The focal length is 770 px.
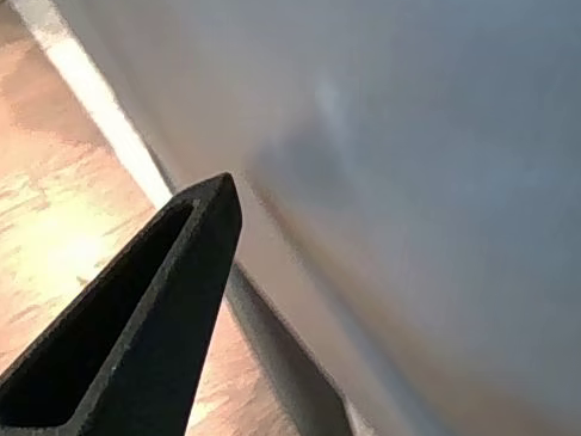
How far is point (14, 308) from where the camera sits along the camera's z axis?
1.154 m

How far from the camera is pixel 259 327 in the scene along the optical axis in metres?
0.508

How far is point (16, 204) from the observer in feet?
4.352

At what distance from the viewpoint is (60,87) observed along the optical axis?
5.071 ft

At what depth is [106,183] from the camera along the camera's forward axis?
1300mm

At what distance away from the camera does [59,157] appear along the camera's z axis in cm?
138.7

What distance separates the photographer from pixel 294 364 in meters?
0.546

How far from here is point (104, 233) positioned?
1.210 m

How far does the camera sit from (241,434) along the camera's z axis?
35.12 inches
